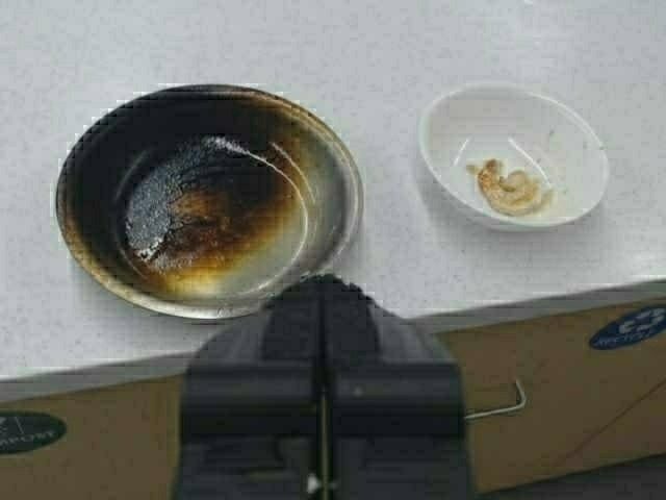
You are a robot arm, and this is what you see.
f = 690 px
What is the distance between the camera and the surface at (x=396, y=225) (inches)? A rough figure will do. -> 20
How far are the surface at (x=119, y=152) and the shrimp @ (x=510, y=188) from each other (inches)? A rough figure will do. -> 12
Can you tell how far the shrimp @ (x=510, y=188) is from the camera (inches)? A rough figure will do. -> 22
How far is the surface at (x=215, y=161) from where the picture was taken (inches)? A rough figure will do. -> 21
Please report the distance between the lens and the surface at (x=34, y=72). Give it in inches. A rough figure will do. -> 22
Guess how far the surface at (x=119, y=152) is from the lens. Give it in inches. A rough figure will do. -> 20
What depth would a depth sensor at the camera report for the surface at (x=443, y=220) (inches)? A rough figure will do. -> 21
